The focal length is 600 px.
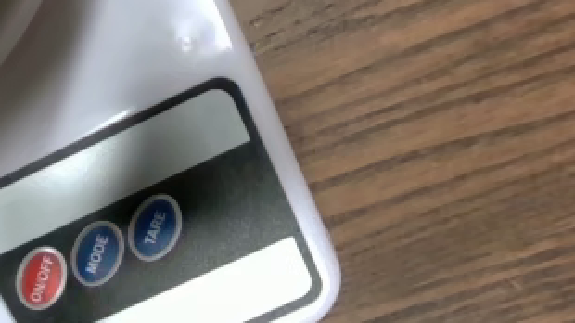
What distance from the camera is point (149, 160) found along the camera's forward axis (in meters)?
0.127

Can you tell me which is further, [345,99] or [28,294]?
[345,99]

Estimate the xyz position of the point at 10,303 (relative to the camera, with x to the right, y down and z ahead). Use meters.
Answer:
(-0.063, 0.032, 0.127)

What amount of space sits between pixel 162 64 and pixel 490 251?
95 mm

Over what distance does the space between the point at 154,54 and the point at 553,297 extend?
0.384 ft

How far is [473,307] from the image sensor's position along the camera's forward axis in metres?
0.163

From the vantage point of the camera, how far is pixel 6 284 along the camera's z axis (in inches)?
4.96

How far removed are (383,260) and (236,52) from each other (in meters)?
0.066

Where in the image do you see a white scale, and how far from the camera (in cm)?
(186, 138), 12.8 cm

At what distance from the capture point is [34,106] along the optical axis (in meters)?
0.120

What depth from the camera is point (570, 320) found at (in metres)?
0.167

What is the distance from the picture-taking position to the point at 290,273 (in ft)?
0.454

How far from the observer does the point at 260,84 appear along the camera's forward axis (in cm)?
13.0

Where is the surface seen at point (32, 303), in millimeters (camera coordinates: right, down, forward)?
(-58, 32, 128)

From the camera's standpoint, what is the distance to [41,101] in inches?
4.74

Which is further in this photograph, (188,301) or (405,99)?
(405,99)

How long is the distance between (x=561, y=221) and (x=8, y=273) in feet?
0.442
